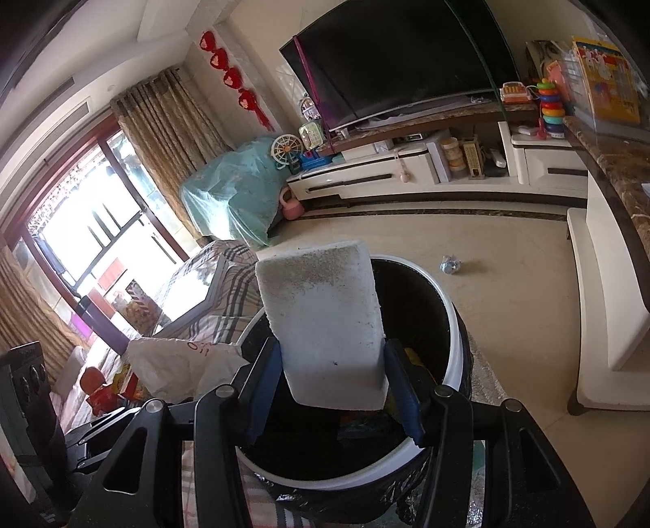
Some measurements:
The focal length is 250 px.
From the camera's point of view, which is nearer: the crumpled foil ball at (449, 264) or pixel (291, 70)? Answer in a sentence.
Measured from the camera, the closer of the crumpled foil ball at (449, 264) and pixel (291, 70) is the crumpled foil ball at (449, 264).

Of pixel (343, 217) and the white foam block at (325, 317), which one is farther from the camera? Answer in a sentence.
Ranking the white foam block at (325, 317) and pixel (343, 217) by depth, the farther comes out as pixel (343, 217).

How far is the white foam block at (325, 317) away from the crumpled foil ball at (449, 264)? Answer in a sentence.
The estimated distance from the crumpled foil ball at (449, 264) to the white foam block at (325, 317) is 81.5 cm.

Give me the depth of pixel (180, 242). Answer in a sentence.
The scene depth at pixel (180, 242) is 241.8 cm.

